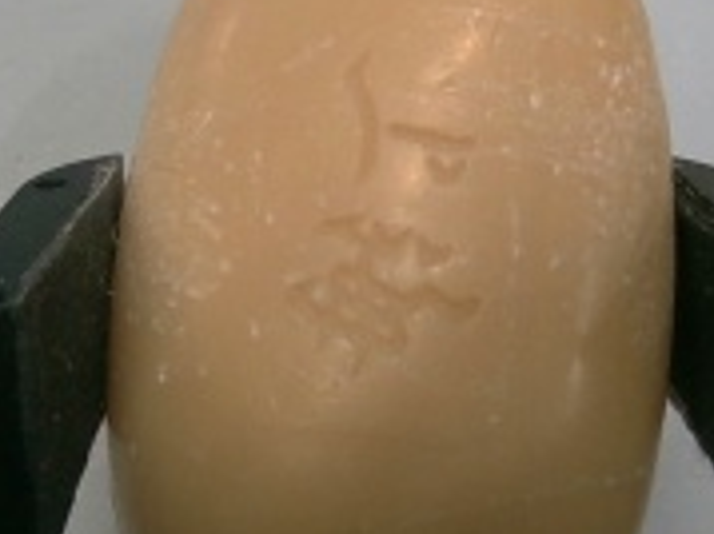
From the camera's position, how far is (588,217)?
7.8 centimetres

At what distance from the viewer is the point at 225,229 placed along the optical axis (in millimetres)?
78

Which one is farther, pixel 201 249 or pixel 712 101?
pixel 712 101

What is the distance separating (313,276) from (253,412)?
13 millimetres

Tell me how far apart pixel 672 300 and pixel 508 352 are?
2.4 centimetres

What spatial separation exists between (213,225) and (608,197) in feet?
0.118

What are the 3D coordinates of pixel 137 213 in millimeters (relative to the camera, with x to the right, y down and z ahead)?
(-22, -5, 86)

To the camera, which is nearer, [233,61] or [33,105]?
[233,61]

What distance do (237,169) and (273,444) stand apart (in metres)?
0.025

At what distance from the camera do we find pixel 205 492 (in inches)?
2.99

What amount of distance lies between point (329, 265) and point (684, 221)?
4.2 cm

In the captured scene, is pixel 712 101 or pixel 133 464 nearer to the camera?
pixel 133 464

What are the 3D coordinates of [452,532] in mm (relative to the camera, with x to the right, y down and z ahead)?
(8, 22, 74)

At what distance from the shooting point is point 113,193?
0.311 feet

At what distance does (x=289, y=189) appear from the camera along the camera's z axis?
7.7 cm

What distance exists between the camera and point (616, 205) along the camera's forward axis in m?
0.080

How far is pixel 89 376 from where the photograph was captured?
0.087 m

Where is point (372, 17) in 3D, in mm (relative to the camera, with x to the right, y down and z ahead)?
(1, -23, 80)

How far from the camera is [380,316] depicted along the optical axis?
0.243ft

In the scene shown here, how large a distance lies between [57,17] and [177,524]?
0.097 meters

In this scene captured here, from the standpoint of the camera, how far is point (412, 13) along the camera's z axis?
80 mm
